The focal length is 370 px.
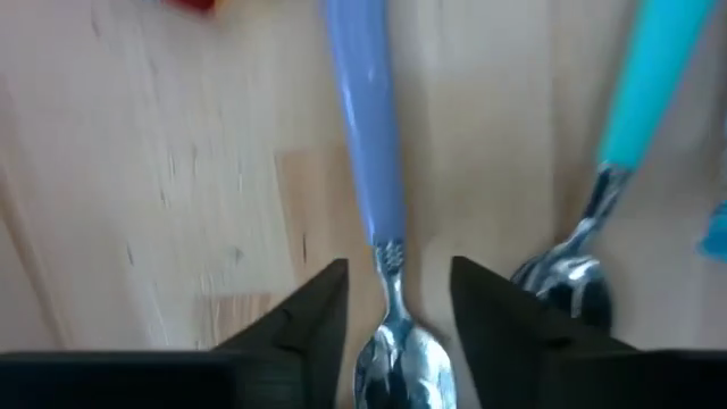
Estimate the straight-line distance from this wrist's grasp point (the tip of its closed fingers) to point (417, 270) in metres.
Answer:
0.01

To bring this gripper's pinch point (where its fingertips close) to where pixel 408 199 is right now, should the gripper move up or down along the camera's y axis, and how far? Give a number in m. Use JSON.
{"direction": "up", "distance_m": 0.022}

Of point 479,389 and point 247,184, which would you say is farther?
point 247,184

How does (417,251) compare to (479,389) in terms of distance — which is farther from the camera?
(417,251)

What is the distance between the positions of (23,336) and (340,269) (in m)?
0.14

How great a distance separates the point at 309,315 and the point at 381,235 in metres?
0.05

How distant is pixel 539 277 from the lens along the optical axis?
0.371 feet

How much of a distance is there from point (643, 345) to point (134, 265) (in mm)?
179

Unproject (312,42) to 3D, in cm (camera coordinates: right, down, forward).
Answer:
(-1.6, -4.9, 10.9)

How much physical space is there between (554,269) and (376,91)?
0.08 meters

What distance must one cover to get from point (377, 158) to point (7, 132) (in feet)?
0.41

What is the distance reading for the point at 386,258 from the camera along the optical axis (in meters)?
0.12

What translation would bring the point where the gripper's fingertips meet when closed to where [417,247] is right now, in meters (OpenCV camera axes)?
(0.007, -0.006, 0.012)

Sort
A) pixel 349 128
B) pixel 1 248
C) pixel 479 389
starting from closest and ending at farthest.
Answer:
pixel 479 389
pixel 349 128
pixel 1 248

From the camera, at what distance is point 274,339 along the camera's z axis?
0.06 m

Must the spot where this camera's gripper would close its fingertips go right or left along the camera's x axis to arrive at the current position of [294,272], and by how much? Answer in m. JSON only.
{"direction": "left", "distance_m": 0.035}

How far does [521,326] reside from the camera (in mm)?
66

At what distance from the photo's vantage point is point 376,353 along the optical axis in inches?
4.86

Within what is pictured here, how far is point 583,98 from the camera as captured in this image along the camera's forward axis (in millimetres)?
107

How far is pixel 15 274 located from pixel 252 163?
102mm

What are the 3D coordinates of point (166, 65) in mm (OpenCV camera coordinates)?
(-63, -44, 114)

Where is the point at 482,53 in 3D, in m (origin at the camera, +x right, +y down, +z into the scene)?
(0.034, -0.045, 0.107)

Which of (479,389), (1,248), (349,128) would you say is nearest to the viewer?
(479,389)

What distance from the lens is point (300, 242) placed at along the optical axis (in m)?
0.12

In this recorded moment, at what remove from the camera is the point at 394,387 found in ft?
0.41

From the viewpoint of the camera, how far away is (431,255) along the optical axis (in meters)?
0.12

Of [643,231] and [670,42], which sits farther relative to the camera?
[643,231]
